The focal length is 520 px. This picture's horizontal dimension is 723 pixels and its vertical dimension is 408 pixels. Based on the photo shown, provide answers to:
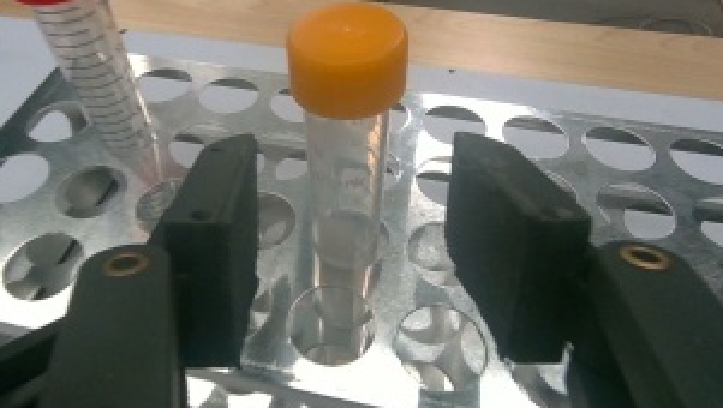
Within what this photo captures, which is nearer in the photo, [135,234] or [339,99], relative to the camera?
[339,99]

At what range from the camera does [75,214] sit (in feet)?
0.427

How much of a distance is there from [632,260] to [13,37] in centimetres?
35.4

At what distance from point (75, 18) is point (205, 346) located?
78 mm

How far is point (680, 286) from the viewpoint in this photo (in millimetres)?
71

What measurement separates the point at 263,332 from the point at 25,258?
0.064 meters

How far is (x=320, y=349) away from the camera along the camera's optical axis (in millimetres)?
110

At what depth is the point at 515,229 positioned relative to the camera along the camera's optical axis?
8.1cm

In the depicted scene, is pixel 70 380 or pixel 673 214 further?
pixel 673 214

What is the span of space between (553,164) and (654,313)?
8.5cm

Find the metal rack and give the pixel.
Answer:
[649, 193]

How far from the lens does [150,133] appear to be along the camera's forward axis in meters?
0.144

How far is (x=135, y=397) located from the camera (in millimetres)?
49

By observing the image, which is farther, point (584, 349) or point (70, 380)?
point (584, 349)

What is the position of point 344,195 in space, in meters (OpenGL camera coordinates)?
(-0.004, 0.002, -0.107)

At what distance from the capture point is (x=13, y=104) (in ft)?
0.854

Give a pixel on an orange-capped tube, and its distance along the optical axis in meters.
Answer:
(347, 147), 0.096 meters

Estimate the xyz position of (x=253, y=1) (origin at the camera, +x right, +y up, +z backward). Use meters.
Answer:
(-0.081, 0.151, -0.376)

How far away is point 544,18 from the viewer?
5.426 feet
